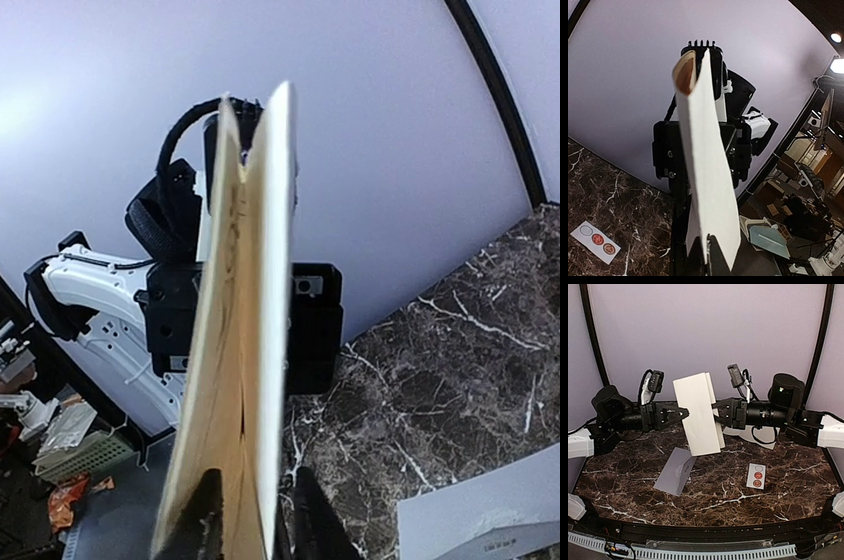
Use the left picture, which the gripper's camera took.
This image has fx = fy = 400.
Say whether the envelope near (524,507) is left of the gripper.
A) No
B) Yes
A
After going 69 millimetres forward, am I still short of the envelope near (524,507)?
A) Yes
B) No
A
